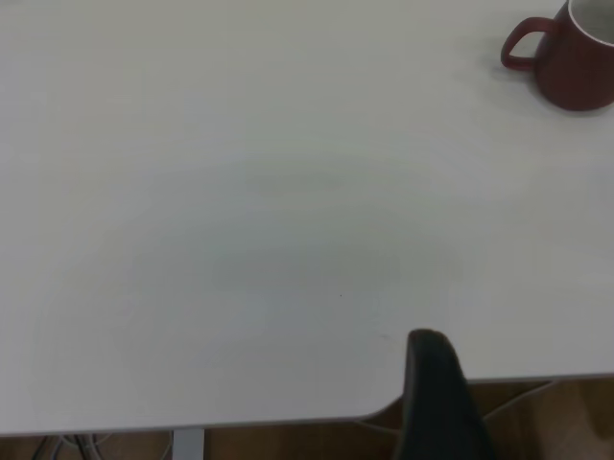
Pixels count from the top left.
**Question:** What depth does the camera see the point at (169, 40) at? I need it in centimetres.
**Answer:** About 60.5 cm from the camera.

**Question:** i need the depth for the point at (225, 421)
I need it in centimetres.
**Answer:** It's roughly 44.7 cm from the lens.

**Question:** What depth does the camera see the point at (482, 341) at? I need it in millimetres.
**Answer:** Around 473 mm.

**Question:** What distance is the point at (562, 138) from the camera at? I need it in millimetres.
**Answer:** It's roughly 557 mm from the lens.

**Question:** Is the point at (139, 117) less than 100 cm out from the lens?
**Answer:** yes

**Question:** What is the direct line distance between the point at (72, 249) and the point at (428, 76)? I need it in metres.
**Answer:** Around 0.372 m, point to point.

